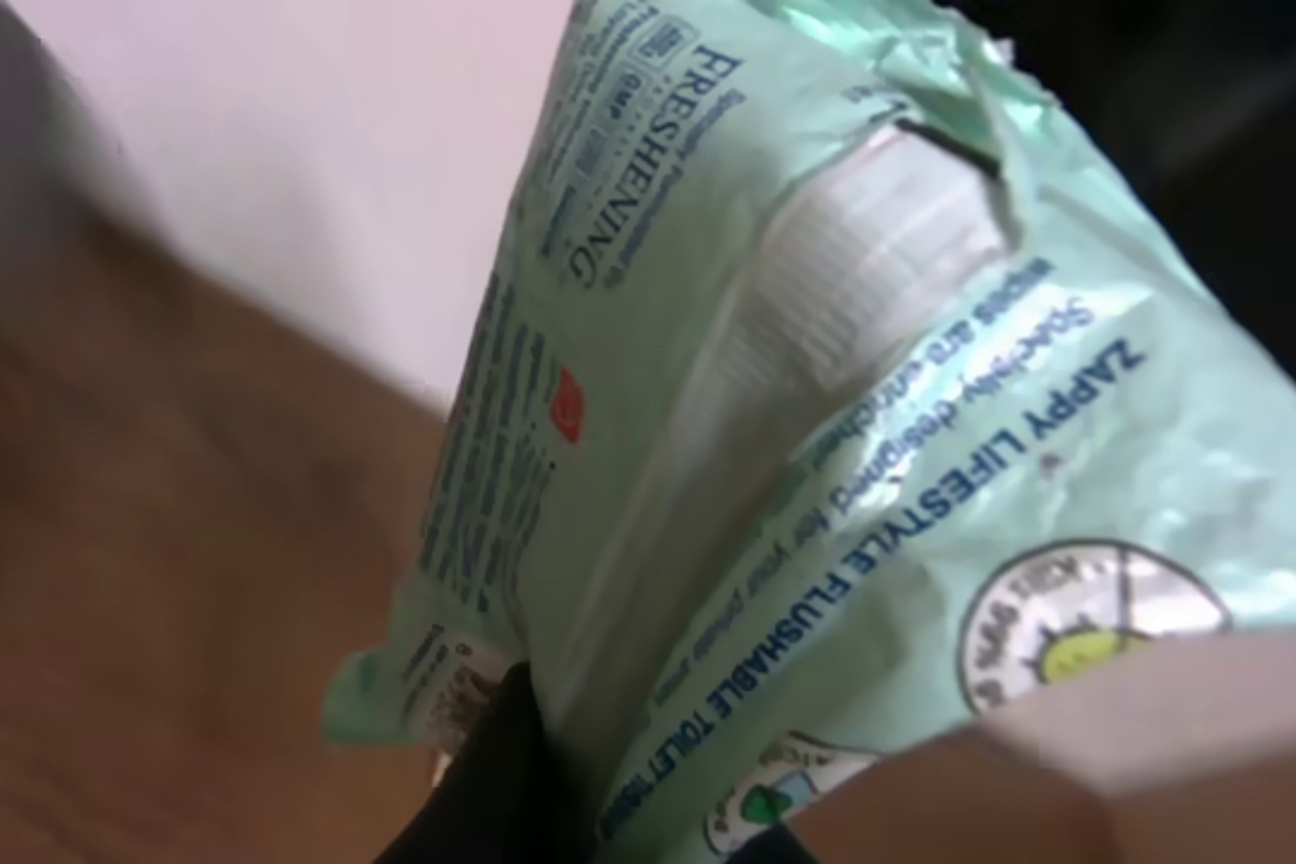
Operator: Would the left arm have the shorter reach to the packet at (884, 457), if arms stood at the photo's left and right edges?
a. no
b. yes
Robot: a.
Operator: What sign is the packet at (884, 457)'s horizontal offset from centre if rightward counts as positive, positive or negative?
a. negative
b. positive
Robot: b.
